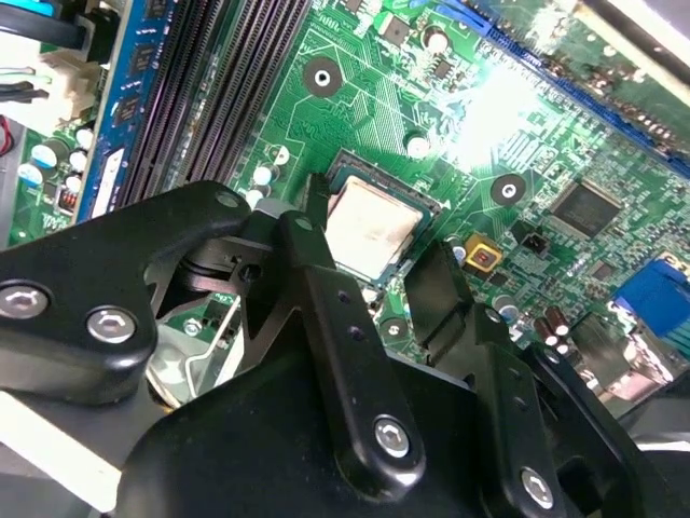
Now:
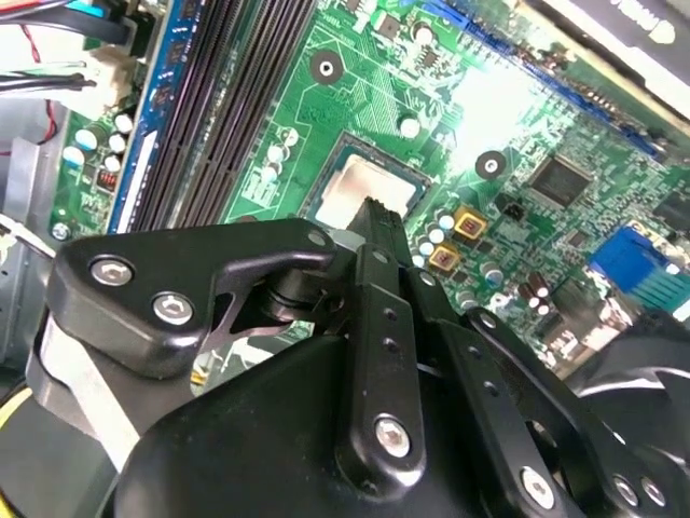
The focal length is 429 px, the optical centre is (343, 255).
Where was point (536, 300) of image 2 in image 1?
[554, 338]
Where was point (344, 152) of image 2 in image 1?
[341, 173]
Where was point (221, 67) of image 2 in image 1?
[200, 75]
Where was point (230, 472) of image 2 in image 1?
on the gripper
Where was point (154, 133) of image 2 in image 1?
[120, 151]
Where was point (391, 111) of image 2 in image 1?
[397, 128]
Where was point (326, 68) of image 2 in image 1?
[322, 78]
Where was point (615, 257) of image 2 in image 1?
[644, 292]
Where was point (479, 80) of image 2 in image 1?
[498, 94]
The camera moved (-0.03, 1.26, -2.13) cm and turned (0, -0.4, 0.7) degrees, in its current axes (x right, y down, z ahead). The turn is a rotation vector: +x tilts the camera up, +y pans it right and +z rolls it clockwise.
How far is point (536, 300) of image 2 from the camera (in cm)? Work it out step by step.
In image 1: (554, 338)
Lens distortion: small
Without the rotation = (554, 338) rotated by (0, 0.4, -0.7) degrees = (559, 336)
Shift in y = 336 - 300 = 36 px
Pixels from centre = 336 - 255 = 81 px
Depth = (focal length × move down - pixels from centre × move ahead) / shift = (429 × 1.26 - 81 × (-2.13)) / 36 = (540.54 - (-172.53)) / 36 = 713.07 / 36 = 19.8 cm
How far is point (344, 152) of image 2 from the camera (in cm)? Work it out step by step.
In image 1: (341, 173)
Lens distortion: small
Without the rotation = (341, 173) rotated by (0, 0.4, -0.7) degrees = (343, 173)
Shift in y = 173 - 152 = 21 px
Pixels from centre = 173 - 255 = -82 px
Depth = (focal length × move down - pixels from centre × move ahead) / shift = (429 × 1.26 - (-82) × (-2.13)) / 21 = (540.54 - 174.66) / 21 = 365.88 / 21 = 17.4 cm
